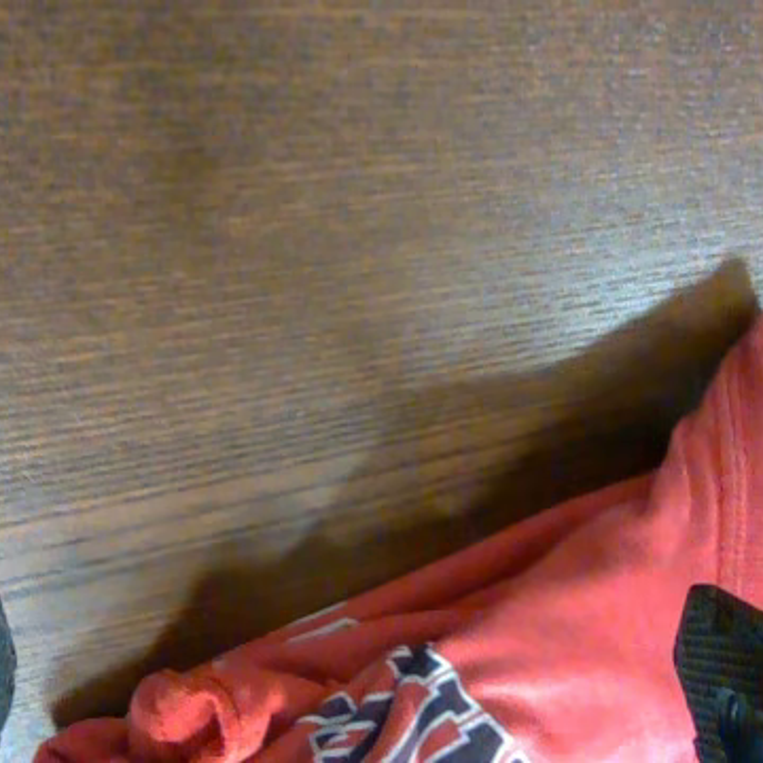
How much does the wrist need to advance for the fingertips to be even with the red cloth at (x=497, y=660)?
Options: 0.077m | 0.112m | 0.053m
0.053m
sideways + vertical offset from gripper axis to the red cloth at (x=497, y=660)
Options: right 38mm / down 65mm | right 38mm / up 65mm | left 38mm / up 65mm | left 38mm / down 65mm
right 38mm / down 65mm
